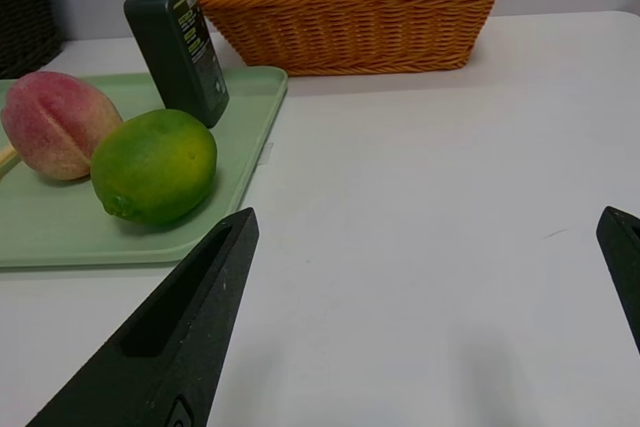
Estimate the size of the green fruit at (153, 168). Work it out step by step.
Real size ≈ 7.5 cm
Edges: (98, 198), (212, 137)
Size in the image = √((212 − 98)² + (198 − 137)²) = 129 px
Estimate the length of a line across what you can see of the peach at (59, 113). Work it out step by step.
Real size ≈ 6.9 cm
Edges: (27, 164), (81, 80)
Size in the image = √((81 − 27)² + (164 − 80)²) = 100 px
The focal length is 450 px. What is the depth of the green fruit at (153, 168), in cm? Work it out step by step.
Depth = focal length × real size ÷ size in the image = 450 × 7.5 ÷ 129 = 26.2 cm
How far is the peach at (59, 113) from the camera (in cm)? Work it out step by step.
Depth = focal length × real size ÷ size in the image = 450 × 6.9 ÷ 100 = 31.1 cm
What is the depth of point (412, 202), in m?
0.288
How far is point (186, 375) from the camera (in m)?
0.082
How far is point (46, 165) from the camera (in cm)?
30.5
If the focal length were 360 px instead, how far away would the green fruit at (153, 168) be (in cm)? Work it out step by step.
Depth = focal length × real size ÷ size in the image = 360 × 7.5 ÷ 129 = 20.9 cm
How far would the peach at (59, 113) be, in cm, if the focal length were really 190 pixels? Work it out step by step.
Depth = focal length × real size ÷ size in the image = 190 × 6.9 ÷ 100 = 13.1 cm
